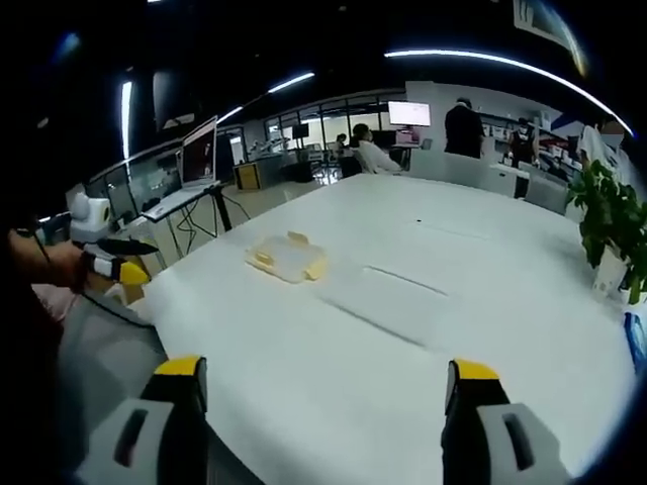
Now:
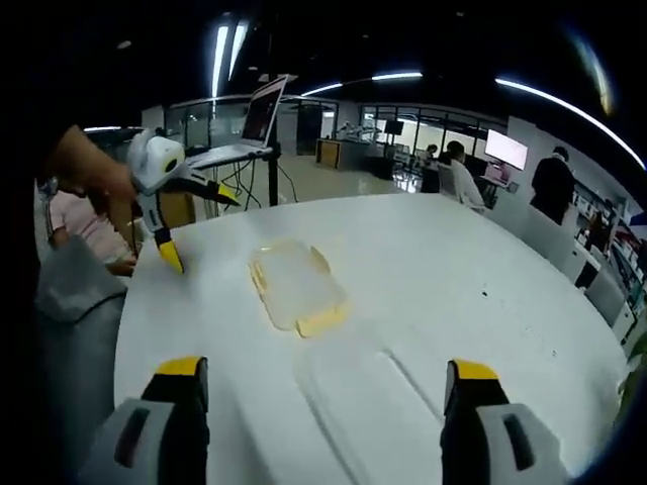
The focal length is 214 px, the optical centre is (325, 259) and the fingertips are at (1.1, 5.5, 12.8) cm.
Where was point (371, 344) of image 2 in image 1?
[356, 266]
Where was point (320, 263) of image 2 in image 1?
[299, 240]
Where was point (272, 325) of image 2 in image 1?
[287, 283]
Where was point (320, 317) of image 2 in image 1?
[317, 265]
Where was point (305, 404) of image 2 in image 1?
[337, 310]
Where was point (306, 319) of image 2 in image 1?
[310, 267]
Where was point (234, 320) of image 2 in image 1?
[259, 292]
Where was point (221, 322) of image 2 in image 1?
[251, 297]
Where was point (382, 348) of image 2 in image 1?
[364, 266]
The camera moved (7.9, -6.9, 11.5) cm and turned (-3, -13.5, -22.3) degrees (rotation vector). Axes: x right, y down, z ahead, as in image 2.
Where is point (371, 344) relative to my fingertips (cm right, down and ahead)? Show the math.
In image 1: (356, 266)
Lens distortion: too large to triangulate
Depth ≈ 23.6 cm
Right of the camera ≈ 5.5 cm
Down from the camera ≈ 10.0 cm
Offset = (right, down, depth) - fingertips = (5.5, 10.0, 23.6) - (1.1, 5.5, 12.8) = (4.4, 4.5, 10.8) cm
If I closed now, would that point be between the fingertips? no
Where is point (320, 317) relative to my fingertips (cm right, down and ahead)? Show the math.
In image 1: (317, 265)
Lens distortion: small
With the camera's turn undone = (317, 265) rotated by (3, 13.5, 22.3) degrees = (367, 260)
Shift in y = 260 - 317 = -57 px
Pixels from centre = 260 - 259 = 1 px
Depth = (focal length * move down - pixels from centre * move ahead) / shift = (214 * (-6.9) - 1 * 11.5) / (-57) = (-1476.6 - 11.5) / (-57) = -1488.1 / (-57) = 26.1 cm
Right of the camera ≈ -0.6 cm
Down from the camera ≈ 7.3 cm
Offset = (right, down, depth) - fingertips = (-0.6, 7.3, 26.1) - (1.1, 5.5, 12.8) = (-1.7, 1.8, 13.3) cm
If I closed now, would that point be between the fingertips? no
